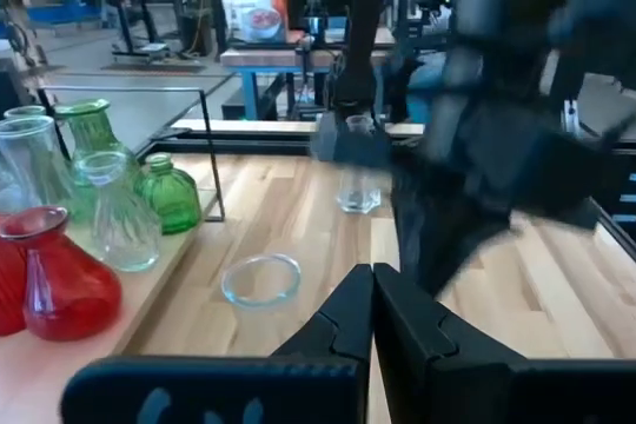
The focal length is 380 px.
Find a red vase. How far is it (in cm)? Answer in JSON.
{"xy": [72, 302], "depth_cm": 28.7}
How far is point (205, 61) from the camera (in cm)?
503.7
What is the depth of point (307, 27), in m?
1.516
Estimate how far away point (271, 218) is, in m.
0.541
